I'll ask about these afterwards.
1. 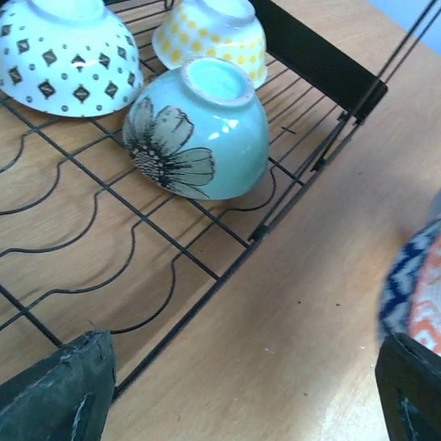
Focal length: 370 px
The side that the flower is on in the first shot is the left.
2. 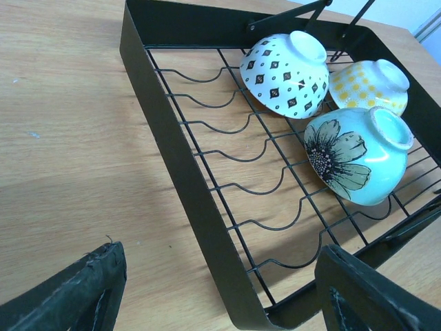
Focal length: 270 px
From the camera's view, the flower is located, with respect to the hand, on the right.
